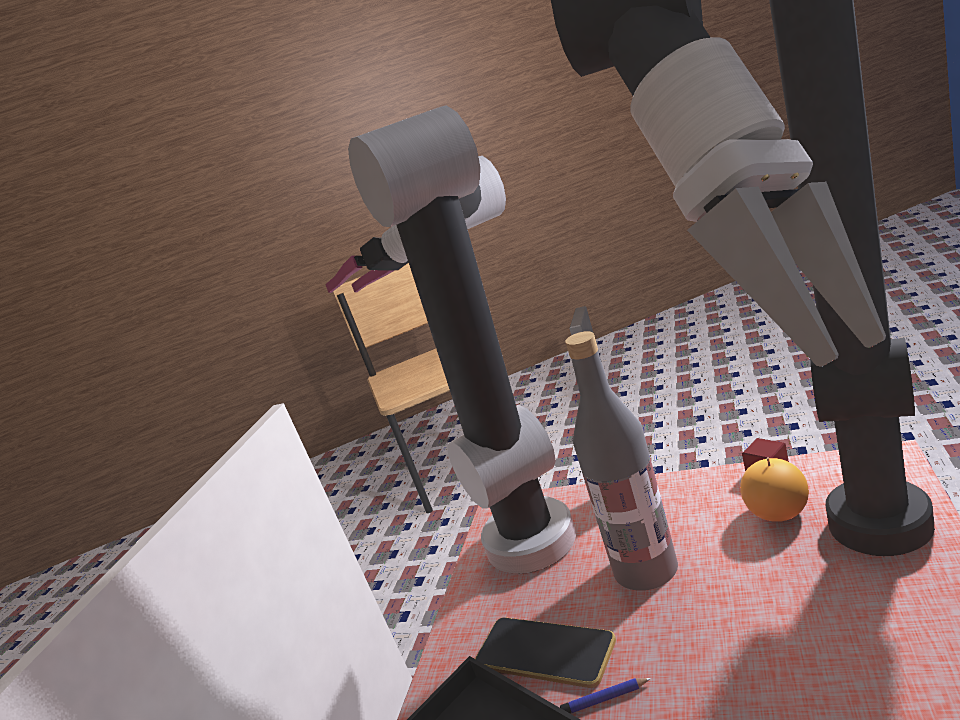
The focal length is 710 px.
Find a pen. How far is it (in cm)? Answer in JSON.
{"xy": [603, 695], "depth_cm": 67.8}
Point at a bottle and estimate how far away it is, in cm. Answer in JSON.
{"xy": [619, 476], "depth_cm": 74.2}
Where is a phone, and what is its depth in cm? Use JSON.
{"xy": [548, 651], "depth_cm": 75.0}
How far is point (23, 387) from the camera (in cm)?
303.2
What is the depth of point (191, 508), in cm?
88.8
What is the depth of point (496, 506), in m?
0.886
